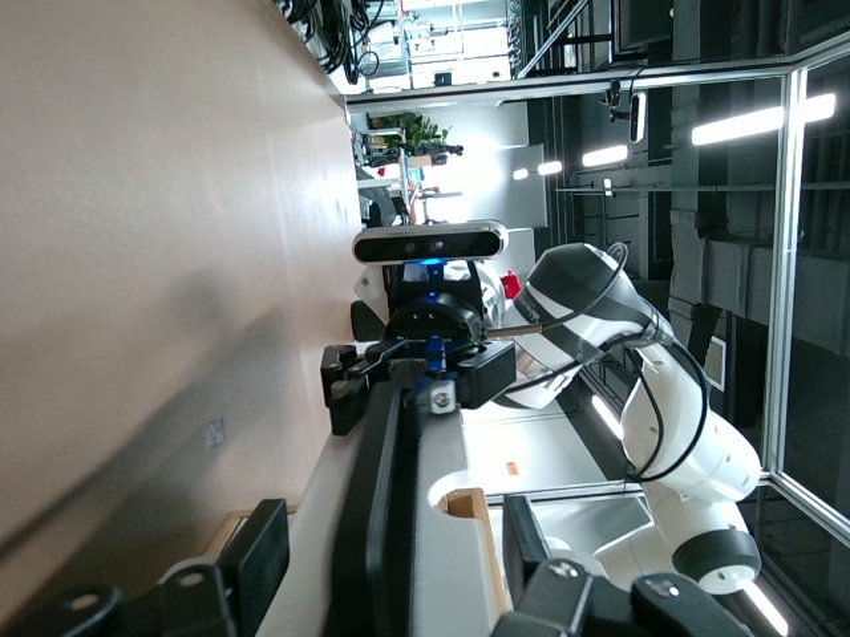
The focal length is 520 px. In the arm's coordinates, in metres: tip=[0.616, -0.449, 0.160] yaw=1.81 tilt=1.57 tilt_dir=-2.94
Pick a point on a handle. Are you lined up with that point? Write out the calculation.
Handle: at (385, 450)
Going straight down, the gripper lands at: (363, 522)
Error right in the picture ≈ -0.003 m
Error up in the picture ≈ 0.054 m
Picture right, in the arm's axes = (cos(yaw), sin(yaw)) = (cos(1.81), sin(1.81)) = (-0.237, 0.972)
Picture up, in the arm's axes = (-sin(yaw), cos(yaw)) = (-0.972, -0.237)
Move = error right × picture right + error up × picture up = -0.003 × (-0.237, 0.972) + 0.054 × (-0.972, -0.237) = (-0.052, -0.016) m
New position = tip + move = (0.616, -0.449) + (-0.052, -0.016) = (0.564, -0.465) m
Length of the move = √((-0.052)² + (-0.016)²) = 0.054 m
Lined up (within 0.02 m)? 0.054 ≥ 0.02, so no
